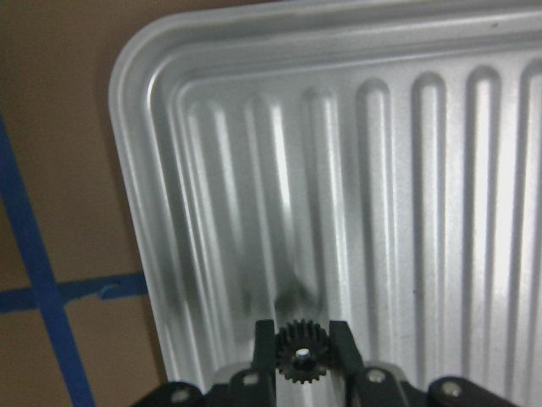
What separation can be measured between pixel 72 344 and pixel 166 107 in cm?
10.7

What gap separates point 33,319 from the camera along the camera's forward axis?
0.162m

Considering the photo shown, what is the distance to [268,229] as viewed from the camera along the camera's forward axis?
0.156 meters

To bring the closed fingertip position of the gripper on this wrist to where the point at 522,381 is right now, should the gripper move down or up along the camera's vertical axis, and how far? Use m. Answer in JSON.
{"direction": "down", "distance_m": 0.025}

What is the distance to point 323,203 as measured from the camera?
15.5cm

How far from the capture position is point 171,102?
0.141 m

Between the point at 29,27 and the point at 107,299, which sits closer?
the point at 29,27

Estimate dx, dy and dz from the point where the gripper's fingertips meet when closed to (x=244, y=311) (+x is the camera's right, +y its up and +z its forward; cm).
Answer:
(-2.4, 1.2, 0.5)

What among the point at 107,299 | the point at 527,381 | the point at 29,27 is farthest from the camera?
the point at 527,381

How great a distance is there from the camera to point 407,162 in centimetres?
15.2

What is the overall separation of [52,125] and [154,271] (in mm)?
66

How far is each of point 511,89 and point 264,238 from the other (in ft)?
0.358

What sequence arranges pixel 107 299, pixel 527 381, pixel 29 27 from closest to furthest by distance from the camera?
1. pixel 29 27
2. pixel 107 299
3. pixel 527 381

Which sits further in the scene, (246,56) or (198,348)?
(198,348)

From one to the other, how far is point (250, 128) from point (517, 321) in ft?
0.474

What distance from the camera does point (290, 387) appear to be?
0.109 meters

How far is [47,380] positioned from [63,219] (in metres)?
0.075

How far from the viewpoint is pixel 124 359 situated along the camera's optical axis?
0.169 metres

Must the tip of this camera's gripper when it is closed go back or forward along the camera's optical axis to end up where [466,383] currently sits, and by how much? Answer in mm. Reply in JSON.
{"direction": "back", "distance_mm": 54}

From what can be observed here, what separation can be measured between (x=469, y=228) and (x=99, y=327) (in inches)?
6.23

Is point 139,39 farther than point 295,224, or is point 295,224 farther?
point 295,224

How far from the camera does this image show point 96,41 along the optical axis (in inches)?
5.36

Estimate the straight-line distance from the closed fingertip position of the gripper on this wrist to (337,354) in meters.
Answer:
0.035

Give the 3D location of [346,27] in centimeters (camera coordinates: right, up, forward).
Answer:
(2.6, 6.2, 13.8)

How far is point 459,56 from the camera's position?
0.143 meters

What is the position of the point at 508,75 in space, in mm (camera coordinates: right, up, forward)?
(87, 48, 146)

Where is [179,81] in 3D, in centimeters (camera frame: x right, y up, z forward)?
(-3.3, 4.3, 14.0)
